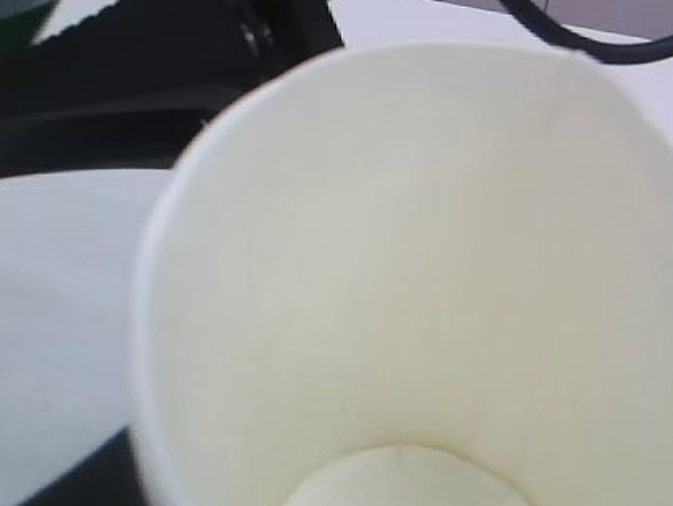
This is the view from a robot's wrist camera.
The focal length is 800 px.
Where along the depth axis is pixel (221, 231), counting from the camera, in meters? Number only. 0.092
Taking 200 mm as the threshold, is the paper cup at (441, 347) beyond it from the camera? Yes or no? no
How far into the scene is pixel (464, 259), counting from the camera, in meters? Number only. 0.118
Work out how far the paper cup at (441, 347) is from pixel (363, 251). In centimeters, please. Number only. 2.6
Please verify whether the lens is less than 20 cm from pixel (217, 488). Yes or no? yes
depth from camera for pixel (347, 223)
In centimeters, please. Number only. 11.0
